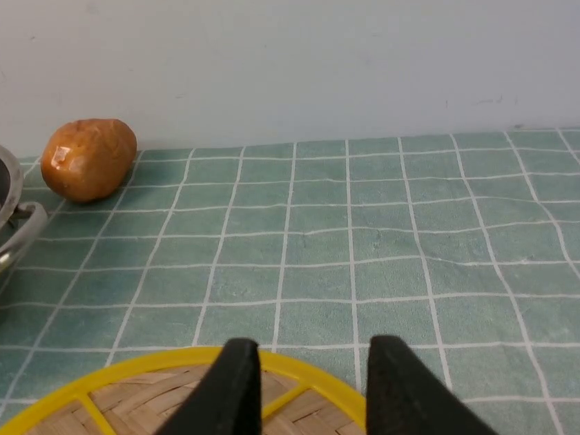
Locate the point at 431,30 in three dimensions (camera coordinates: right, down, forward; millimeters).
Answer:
(117, -155, 522)

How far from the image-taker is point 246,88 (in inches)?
22.06

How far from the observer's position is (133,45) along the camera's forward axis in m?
0.54

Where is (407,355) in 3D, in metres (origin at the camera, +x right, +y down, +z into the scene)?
(0.020, 0.023, 0.105)

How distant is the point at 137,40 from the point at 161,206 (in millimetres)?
150

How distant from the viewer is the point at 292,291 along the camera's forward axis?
0.40 metres

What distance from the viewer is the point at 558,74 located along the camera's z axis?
1.772 feet

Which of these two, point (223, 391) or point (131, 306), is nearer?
point (223, 391)

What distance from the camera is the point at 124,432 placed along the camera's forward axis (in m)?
0.30

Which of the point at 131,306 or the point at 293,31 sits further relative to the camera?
the point at 293,31

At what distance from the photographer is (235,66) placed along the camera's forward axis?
54.8cm

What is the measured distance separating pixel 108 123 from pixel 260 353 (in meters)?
0.27

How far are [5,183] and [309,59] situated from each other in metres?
0.27

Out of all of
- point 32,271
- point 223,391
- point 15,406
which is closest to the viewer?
point 223,391

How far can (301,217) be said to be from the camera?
1.559ft

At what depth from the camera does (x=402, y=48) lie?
532 millimetres

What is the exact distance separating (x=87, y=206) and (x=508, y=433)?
0.37 m

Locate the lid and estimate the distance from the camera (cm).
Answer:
(147, 403), 31.4 cm
